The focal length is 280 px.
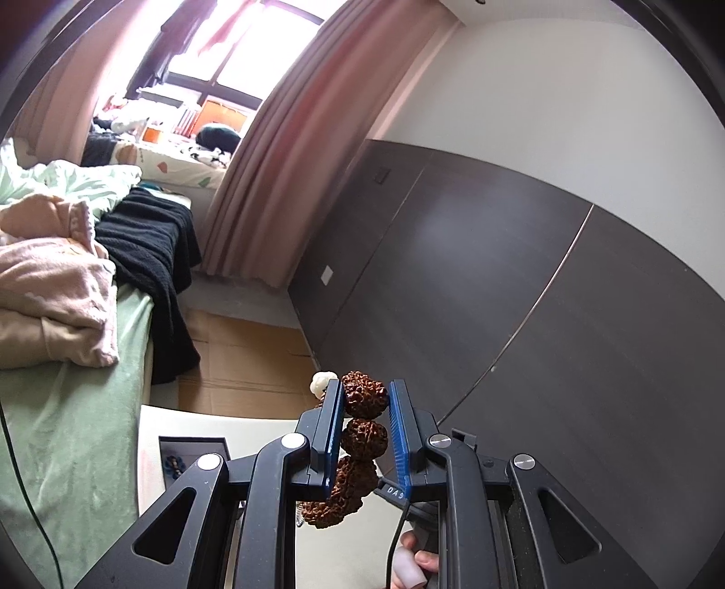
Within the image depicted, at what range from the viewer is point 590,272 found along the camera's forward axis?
0.522 metres

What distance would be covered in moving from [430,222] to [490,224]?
10.37 inches

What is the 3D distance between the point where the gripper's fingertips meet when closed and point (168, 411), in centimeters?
41.4

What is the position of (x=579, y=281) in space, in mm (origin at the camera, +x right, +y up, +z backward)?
(538, 84, -544)

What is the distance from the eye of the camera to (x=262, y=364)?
1199mm

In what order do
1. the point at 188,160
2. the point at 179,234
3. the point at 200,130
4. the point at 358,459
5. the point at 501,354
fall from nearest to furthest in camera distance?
the point at 358,459
the point at 501,354
the point at 179,234
the point at 188,160
the point at 200,130

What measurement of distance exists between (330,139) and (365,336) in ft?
3.645

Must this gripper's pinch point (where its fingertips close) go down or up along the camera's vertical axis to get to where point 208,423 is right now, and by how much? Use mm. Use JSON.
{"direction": "down", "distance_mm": 147}

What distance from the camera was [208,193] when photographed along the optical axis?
1287mm

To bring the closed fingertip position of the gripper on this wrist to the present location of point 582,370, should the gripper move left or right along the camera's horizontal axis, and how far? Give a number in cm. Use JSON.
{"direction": "right", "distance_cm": 51.8}

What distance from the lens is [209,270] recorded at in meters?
1.455

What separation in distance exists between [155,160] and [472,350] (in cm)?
177.9

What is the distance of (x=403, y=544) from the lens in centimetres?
21.3

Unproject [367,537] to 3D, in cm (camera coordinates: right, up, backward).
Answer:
(0.5, -36.1, -34.7)

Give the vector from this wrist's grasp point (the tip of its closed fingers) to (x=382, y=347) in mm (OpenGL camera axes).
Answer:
(69, -88, -927)

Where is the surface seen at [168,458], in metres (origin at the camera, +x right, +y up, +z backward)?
(-0.266, -0.194, -0.271)

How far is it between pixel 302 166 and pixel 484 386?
4.644ft

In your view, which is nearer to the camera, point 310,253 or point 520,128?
point 520,128

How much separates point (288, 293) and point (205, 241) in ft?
2.267

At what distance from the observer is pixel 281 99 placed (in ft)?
3.518

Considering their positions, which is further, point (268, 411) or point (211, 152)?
point (211, 152)

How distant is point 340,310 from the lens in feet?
4.376

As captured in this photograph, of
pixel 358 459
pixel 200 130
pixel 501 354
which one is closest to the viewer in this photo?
pixel 358 459

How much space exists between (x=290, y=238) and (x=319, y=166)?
47.1 cm

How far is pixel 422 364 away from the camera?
0.898 m

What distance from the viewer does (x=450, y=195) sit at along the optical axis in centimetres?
93.1

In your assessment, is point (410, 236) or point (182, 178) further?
point (182, 178)
